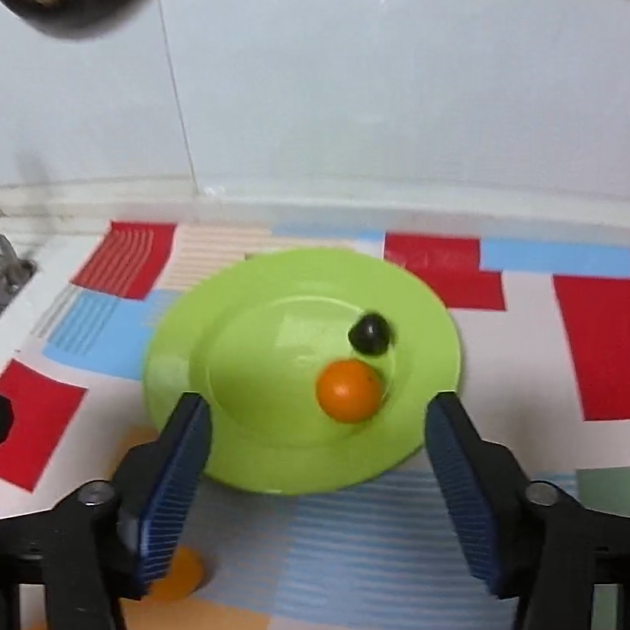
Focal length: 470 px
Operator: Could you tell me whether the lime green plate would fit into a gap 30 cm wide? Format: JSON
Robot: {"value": true}
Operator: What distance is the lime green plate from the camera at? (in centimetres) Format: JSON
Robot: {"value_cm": 32.9}
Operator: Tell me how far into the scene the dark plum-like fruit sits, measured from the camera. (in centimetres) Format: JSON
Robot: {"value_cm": 31.3}
